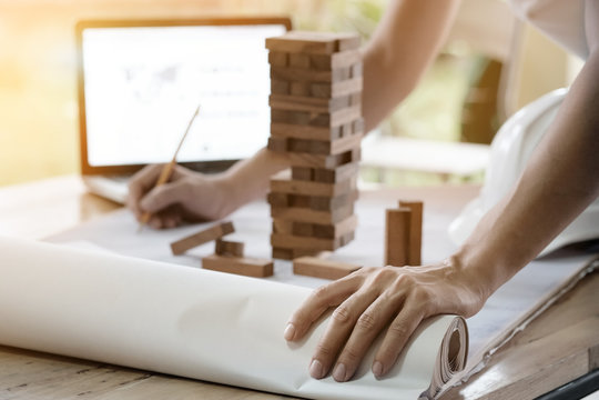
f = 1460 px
distance from camera to pixel x=460, y=331 (meters)	1.18
pixel x=468, y=288-the pencil at pixel x=169, y=168 closer to camera	pixel x=468, y=288
deeper of the laptop and the fallen wooden block at pixel x=239, y=266	laptop
measured depth of the wooden block tower (meters)	1.46
pixel x=302, y=121 camera range (meters)	1.46
pixel x=452, y=322 z-depth (meters)	1.15
